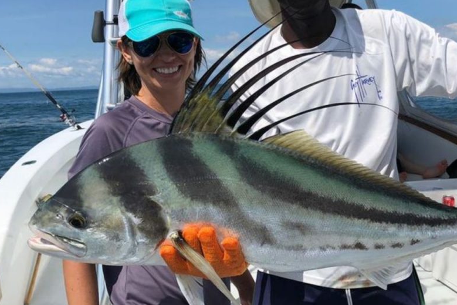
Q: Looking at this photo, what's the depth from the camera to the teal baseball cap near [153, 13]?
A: Roughly 1.80 m.
